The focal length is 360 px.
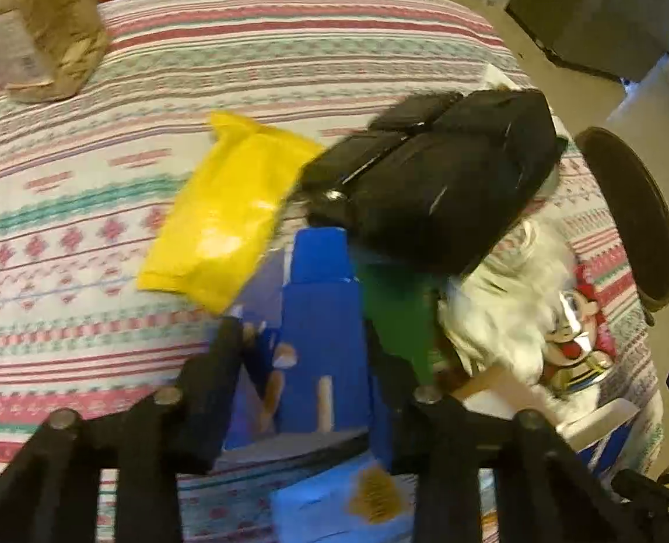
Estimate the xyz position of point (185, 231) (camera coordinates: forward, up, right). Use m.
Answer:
(0.172, 0.020, -0.076)

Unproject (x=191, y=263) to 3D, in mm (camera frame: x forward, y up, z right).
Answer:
(170, 4, -71)

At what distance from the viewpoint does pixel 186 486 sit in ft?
0.47

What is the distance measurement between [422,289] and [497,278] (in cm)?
4.0

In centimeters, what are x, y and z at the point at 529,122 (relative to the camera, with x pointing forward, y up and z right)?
(13.0, 6.2, 8.7)

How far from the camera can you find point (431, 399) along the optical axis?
81mm

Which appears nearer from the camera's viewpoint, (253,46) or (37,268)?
(37,268)

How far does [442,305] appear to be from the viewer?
0.569 feet

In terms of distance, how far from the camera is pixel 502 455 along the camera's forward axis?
0.234 feet

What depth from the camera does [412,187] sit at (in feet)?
0.43

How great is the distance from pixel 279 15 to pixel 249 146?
17.7 centimetres

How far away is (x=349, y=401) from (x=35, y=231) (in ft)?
0.68

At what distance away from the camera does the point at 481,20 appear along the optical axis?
0.35 m

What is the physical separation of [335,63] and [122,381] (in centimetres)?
27.0

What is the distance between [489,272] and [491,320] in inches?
0.96

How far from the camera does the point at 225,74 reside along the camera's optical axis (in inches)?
9.14

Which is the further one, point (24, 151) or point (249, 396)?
point (24, 151)

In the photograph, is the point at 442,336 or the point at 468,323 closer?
the point at 468,323

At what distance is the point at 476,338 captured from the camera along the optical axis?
165 mm

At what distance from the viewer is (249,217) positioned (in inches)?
7.06

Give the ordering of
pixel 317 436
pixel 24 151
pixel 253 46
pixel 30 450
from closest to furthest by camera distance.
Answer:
pixel 30 450
pixel 317 436
pixel 24 151
pixel 253 46

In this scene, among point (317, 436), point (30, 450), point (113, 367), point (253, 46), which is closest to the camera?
point (30, 450)

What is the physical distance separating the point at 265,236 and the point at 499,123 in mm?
125
